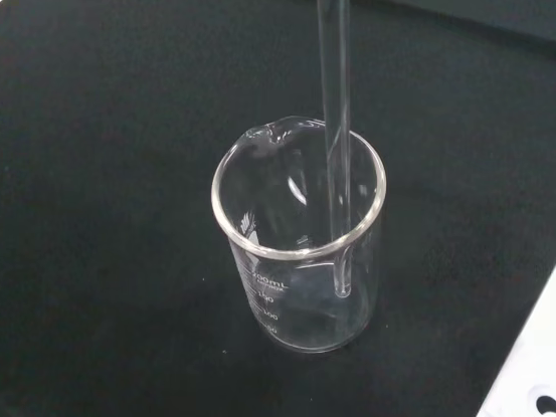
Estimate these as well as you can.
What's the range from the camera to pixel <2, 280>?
~34.1 centimeters
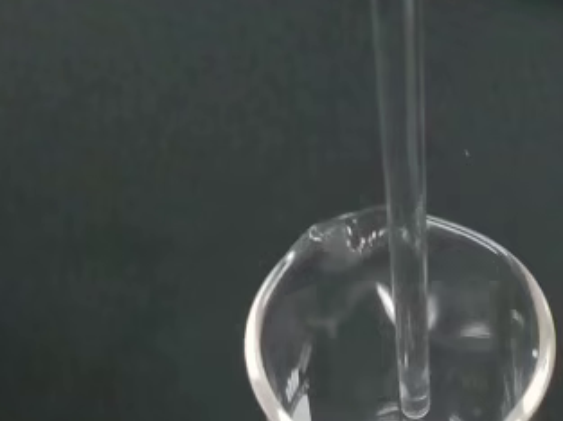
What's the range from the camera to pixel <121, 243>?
~38.4 centimeters
